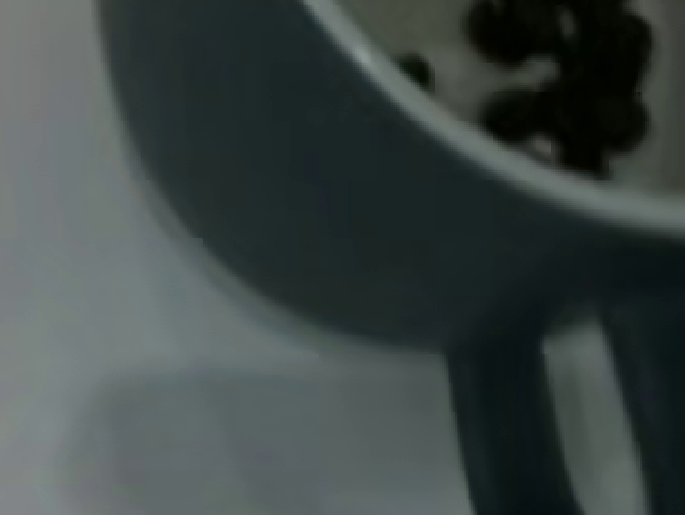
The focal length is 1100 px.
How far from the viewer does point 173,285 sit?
17.3 cm

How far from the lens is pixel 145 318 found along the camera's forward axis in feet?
0.564

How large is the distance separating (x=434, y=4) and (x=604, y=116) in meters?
0.035

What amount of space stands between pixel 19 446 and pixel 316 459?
0.046m

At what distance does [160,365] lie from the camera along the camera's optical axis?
6.75 inches

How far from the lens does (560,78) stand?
19.2cm

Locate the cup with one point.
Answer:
(337, 198)

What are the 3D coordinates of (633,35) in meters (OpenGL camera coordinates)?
(0.050, 0.038, -0.196)

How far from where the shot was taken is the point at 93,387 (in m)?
0.169

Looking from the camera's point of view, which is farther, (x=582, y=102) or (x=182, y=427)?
(x=582, y=102)

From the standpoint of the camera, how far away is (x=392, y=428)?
0.179 metres

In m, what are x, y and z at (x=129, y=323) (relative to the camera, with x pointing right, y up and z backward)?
(-0.033, -0.010, -0.171)

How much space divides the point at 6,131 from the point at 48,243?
0.018 meters

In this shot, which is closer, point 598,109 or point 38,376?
point 38,376

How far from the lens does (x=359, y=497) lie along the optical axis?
17.6 cm

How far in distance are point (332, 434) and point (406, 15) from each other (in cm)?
7.0

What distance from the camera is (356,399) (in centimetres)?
17.8
